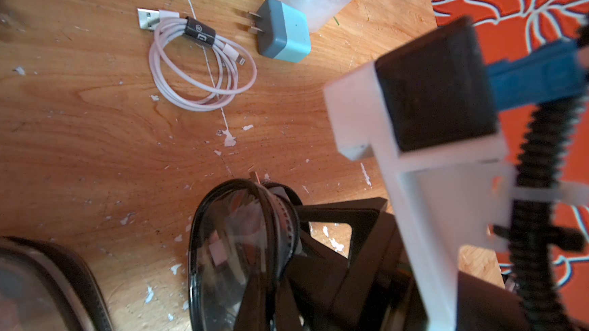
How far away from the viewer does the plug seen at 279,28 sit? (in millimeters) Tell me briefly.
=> Seen from the camera, the plug seen at 279,28 lies at a depth of 196 millimeters.
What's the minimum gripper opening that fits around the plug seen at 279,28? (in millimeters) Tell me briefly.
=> The real width of the plug seen at 279,28 is roughly 55 millimeters.
